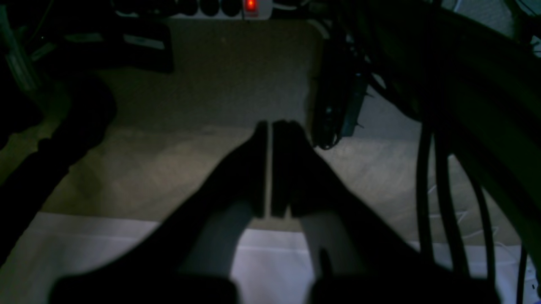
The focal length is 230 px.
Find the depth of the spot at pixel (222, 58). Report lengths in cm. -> Roughly 45.6 cm.
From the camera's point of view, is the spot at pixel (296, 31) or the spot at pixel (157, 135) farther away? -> Looks like the spot at pixel (157, 135).
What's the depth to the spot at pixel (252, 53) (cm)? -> Maybe 44.9 cm.
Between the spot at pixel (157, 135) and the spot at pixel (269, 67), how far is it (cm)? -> Approximately 33.1 cm.
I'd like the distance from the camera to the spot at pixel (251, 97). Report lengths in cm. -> It's 50.5 cm away.
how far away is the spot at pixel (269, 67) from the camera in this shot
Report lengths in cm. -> Depth: 46.4 cm.
